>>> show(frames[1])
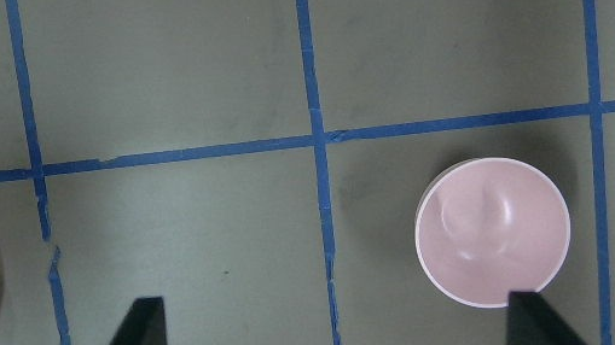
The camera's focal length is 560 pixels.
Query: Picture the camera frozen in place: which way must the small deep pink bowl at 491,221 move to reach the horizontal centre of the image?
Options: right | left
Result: left
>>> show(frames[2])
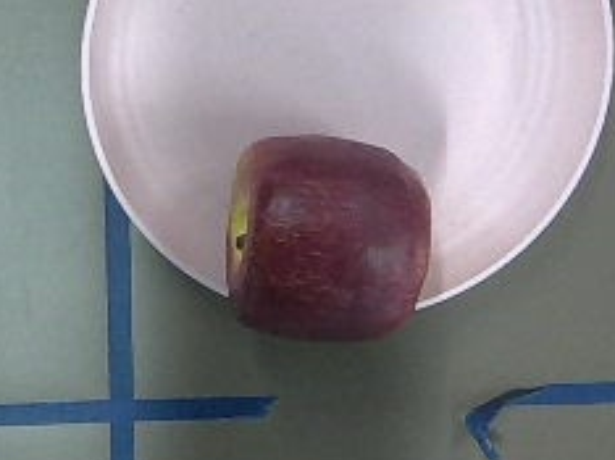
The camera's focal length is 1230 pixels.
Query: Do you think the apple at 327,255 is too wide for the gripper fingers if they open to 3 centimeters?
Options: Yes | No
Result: Yes
